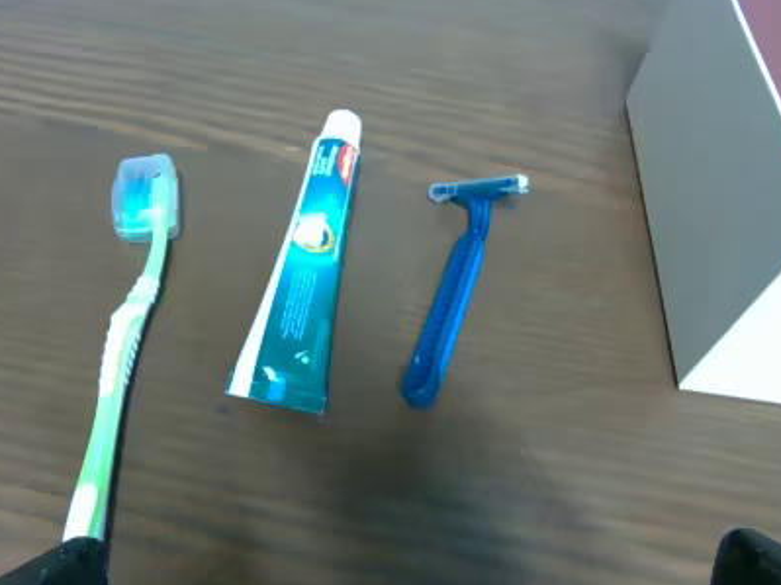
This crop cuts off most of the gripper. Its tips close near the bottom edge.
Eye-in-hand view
**Question:** Is the tool tip left of the green toothbrush? Write 1 for yes and 0 for no.
**Answer:** 0

**Question:** In which lateral direction, left or right, does the toothpaste tube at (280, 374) sit relative to the gripper? Reply in plain English.
**Answer:** Left.

**Question:** how far from the blue razor are the gripper tips right now
(in millimetres) Reply in plain English.
**Answer:** 219 mm.

**Question:** how much further does the gripper need to advance to be level with the green toothbrush
(in millimetres) Reply in plain English.
**Answer:** The green toothbrush: 187 mm.

**Question:** Along the approach direction, how far is the toothpaste tube past the fingertips? (in millimetres) Reply in plain English.
**Answer:** Roughly 121 mm ahead of the tips.

